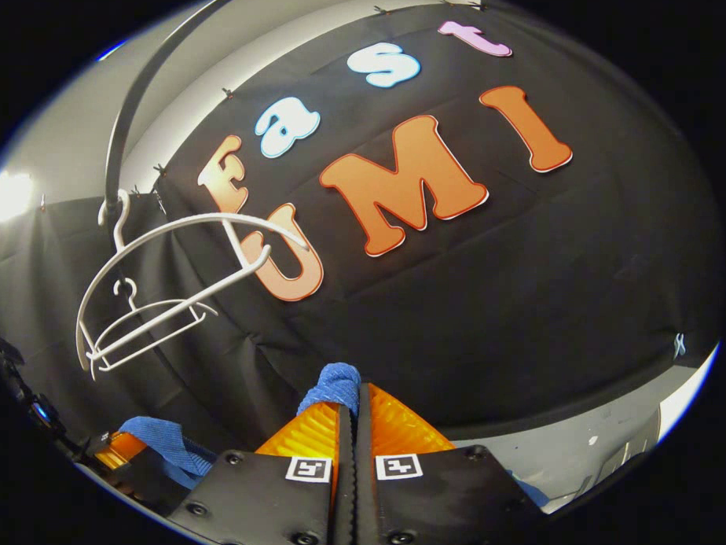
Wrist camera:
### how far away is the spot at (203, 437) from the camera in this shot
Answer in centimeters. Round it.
56 centimeters.

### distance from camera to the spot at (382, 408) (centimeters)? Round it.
11 centimeters.

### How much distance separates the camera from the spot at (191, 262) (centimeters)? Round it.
98 centimeters.

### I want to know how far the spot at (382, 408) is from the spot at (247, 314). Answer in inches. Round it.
39 inches.

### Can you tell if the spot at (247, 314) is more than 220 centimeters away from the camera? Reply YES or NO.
NO.

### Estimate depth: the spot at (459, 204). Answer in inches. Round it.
23 inches.

